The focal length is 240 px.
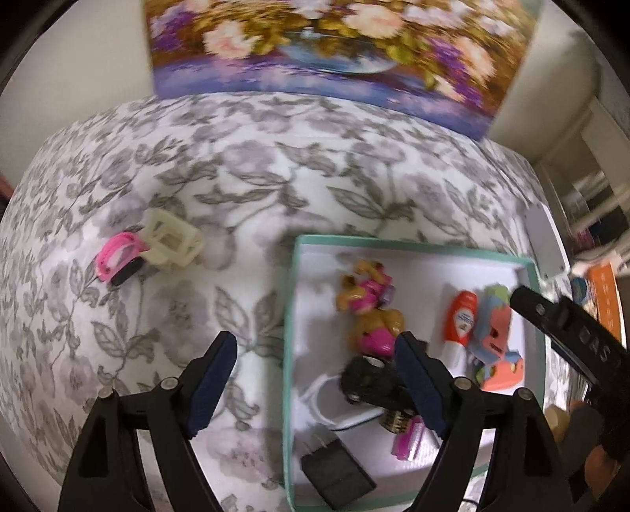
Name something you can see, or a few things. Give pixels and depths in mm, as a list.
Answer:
- orange glue tube (459,321): 187 mm
- cream clip (171,240): 184 mm
- pink watch (118,262): 194 mm
- pink toy pup (372,311): 173 mm
- black toy car (366,384): 140 mm
- black plug (337,477): 130 mm

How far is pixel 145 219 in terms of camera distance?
213 mm

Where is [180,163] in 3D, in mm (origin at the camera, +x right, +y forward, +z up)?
(-161, 238, 129)

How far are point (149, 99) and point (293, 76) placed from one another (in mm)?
283

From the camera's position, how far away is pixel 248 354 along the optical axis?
0.18 m

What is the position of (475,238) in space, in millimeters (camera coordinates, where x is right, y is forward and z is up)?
(196, 244, 39)

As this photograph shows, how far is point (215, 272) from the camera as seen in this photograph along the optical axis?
202 mm

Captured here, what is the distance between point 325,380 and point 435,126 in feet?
1.32

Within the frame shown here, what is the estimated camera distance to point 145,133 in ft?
0.84

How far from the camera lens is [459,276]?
0.22 m

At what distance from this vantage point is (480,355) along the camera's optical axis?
0.17 m

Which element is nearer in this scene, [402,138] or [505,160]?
[402,138]

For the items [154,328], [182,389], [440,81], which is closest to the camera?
[182,389]

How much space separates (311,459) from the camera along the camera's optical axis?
14.4 cm

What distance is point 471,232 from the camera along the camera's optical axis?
9.68 inches

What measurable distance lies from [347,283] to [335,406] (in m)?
0.10

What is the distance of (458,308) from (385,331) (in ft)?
0.30

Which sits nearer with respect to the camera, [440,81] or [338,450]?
[338,450]
